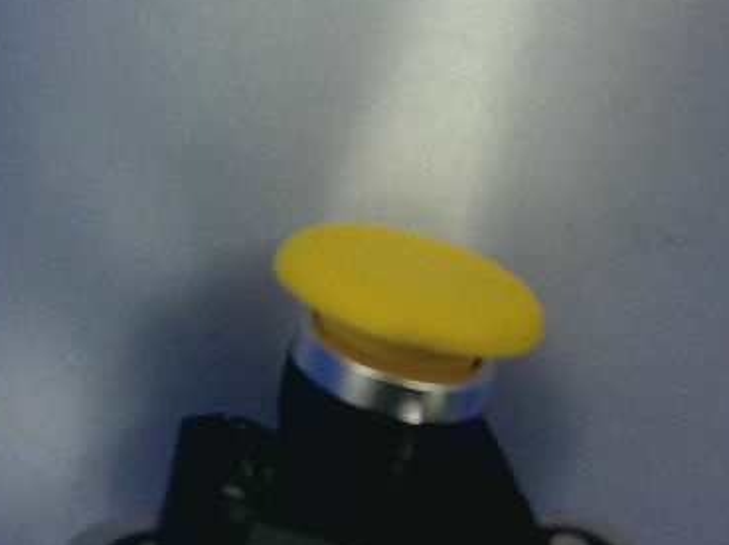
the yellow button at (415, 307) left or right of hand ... Right.
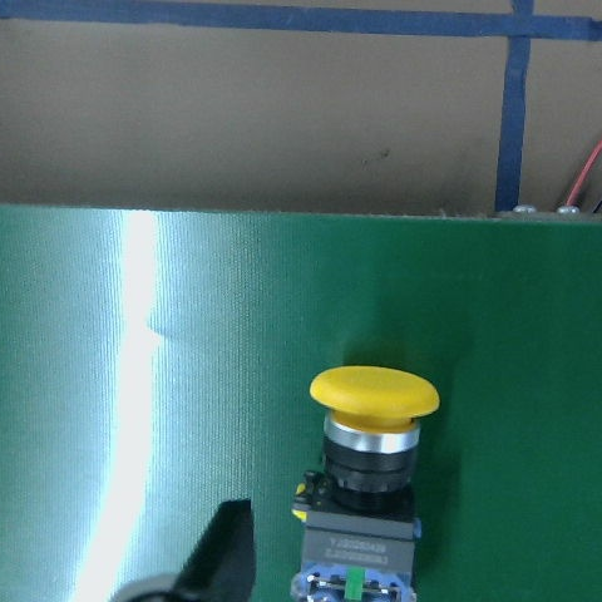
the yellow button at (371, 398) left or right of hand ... Left.
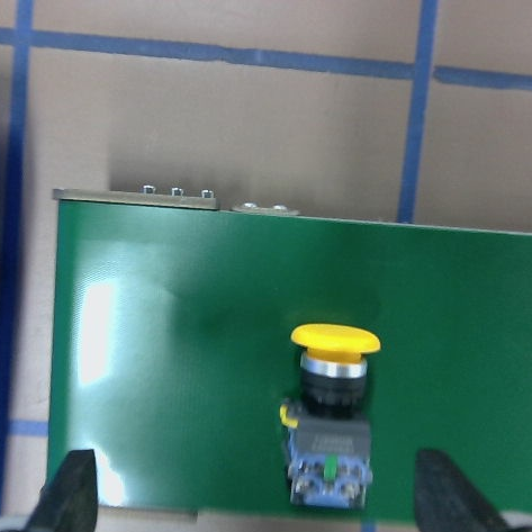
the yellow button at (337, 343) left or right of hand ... Right.
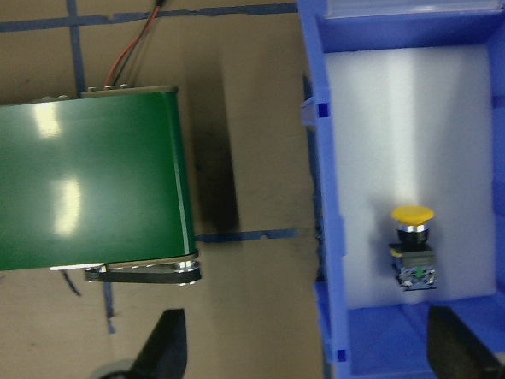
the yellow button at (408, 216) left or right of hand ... Right.
